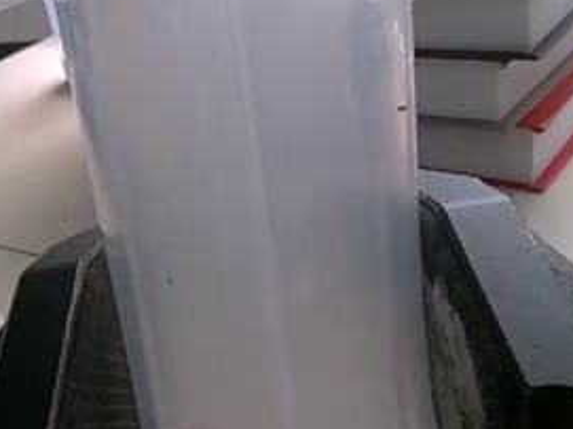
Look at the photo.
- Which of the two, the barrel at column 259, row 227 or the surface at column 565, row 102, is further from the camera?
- The surface at column 565, row 102.
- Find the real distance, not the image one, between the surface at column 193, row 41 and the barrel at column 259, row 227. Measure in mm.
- 18 millimetres.
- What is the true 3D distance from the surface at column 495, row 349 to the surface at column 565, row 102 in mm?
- 357 millimetres.
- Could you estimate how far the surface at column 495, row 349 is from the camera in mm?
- 67 millimetres.
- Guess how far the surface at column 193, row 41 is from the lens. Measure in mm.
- 75 millimetres.
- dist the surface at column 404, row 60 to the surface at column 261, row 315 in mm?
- 28 millimetres.
